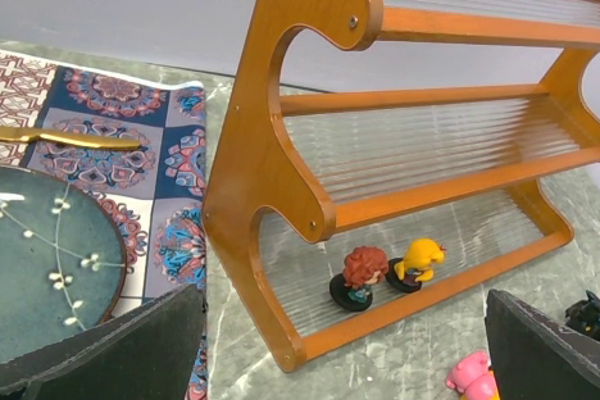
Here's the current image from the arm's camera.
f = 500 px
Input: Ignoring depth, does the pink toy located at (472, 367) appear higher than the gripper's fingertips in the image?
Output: No.
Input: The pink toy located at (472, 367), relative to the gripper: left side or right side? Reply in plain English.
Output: Right, I think.
